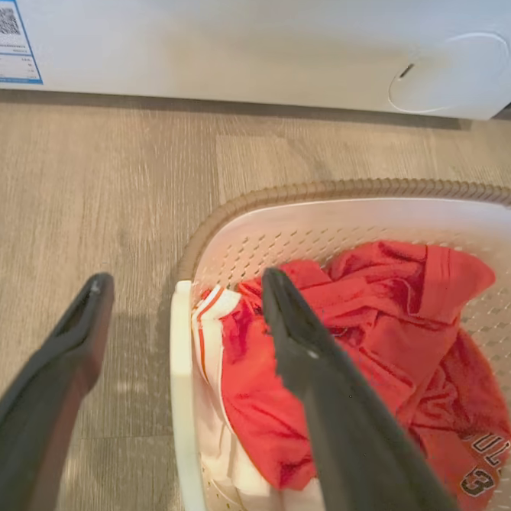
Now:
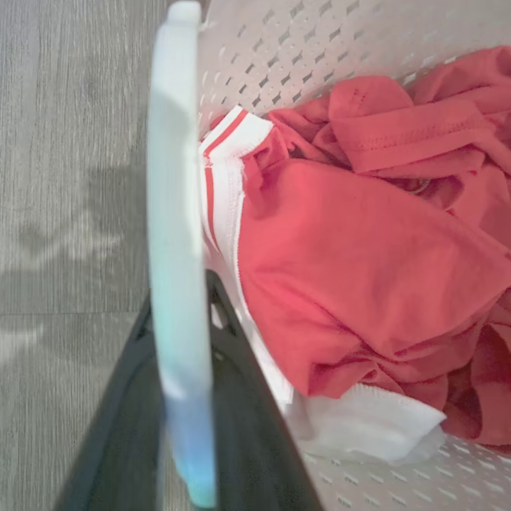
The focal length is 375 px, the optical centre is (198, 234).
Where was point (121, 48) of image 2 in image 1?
[145, 209]
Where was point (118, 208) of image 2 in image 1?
[142, 337]
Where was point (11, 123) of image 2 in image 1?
[57, 269]
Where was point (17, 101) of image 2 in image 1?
[63, 252]
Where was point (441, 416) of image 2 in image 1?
hidden
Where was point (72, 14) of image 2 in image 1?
[108, 186]
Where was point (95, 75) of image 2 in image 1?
[125, 229]
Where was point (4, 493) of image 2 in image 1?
out of view
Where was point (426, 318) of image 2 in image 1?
hidden
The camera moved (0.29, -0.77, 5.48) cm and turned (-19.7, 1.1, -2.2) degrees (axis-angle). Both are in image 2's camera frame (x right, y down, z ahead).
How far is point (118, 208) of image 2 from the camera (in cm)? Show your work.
In image 1: (142, 337)
Lens distortion: small
With the camera's turn undone = (142, 337) rotated by (19.7, -1.1, 2.2) degrees = (135, 203)
Shift in x = 135 - 118 = 17 px
Pixels from centre = 135 - 198 = -63 px
Depth = (focal length × move right - pixels from centre × move ahead) / shift = (375 × 0.29 - (-63) × 5.48) / 17 = (108.75 - (-345.24)) / 17 = 453.99 / 17 = 26.7 cm
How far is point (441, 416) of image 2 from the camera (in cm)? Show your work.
In image 1: hidden, so can't triangulate
Estimated depth ≈ 17.3 cm
